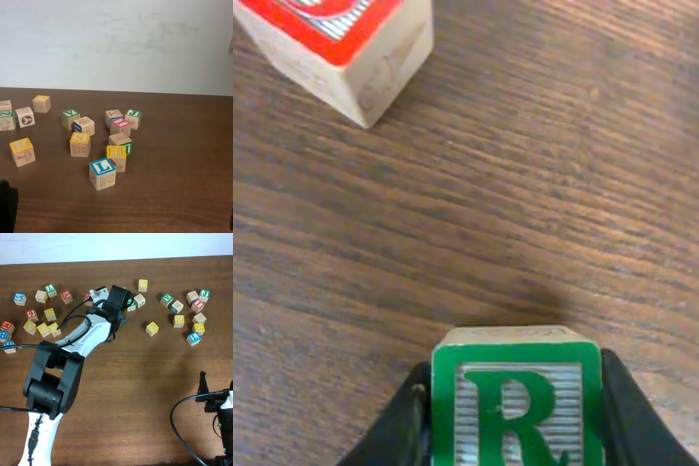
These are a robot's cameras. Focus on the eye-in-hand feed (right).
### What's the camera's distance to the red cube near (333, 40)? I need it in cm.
Around 8.8 cm.

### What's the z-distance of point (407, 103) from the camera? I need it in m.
Around 0.119 m.

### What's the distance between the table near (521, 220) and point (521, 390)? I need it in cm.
Around 5.2 cm.

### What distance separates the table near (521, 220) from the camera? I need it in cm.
Around 11.6 cm.

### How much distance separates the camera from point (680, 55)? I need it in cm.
Around 12.5 cm.

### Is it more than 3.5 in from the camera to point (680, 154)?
Yes.

